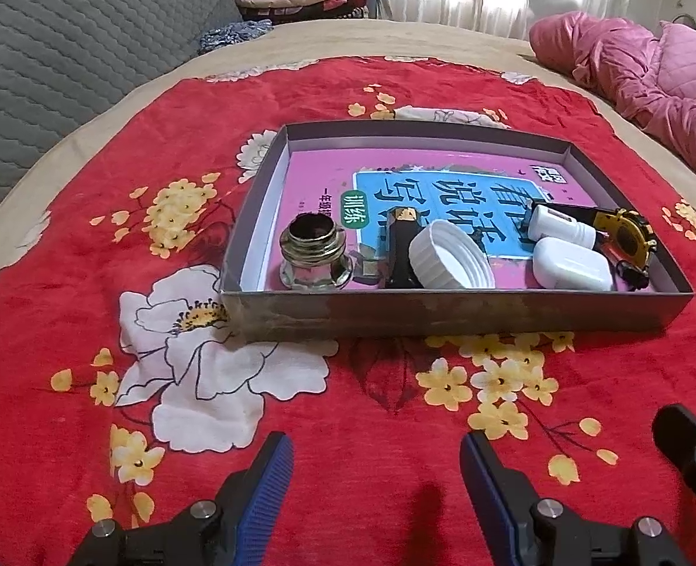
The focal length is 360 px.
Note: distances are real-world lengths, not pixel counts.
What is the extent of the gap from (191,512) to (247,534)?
0.049 ft

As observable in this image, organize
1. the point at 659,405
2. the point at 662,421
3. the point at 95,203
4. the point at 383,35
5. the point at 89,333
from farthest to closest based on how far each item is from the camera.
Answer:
the point at 383,35, the point at 95,203, the point at 89,333, the point at 659,405, the point at 662,421

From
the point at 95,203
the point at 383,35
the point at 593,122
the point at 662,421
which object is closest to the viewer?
the point at 662,421

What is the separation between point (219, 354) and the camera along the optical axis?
6.96 inches

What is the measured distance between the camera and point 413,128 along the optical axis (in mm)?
327

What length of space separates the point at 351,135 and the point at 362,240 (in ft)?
0.50

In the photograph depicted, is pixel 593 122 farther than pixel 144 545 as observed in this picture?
Yes

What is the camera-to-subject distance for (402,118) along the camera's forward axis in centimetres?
38.0

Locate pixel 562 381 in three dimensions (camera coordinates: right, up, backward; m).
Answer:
(0.120, -0.052, -0.169)

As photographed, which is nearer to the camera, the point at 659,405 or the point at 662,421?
the point at 662,421

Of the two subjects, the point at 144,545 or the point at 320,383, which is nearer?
the point at 144,545

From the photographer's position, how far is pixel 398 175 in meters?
0.30

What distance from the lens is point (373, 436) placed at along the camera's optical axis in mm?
154

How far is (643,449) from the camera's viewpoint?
5.07 inches

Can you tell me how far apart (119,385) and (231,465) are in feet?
0.29

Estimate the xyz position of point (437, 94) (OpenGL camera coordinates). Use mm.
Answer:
(122, 282, -466)

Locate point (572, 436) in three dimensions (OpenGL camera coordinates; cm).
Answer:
(11.4, -7.4, -14.4)

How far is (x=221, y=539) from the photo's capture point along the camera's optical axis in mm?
61

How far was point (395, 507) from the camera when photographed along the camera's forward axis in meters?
0.13

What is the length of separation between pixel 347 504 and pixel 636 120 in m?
0.94

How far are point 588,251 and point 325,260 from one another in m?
0.17

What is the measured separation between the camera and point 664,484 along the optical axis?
110mm

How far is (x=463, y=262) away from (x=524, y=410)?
3.44 inches
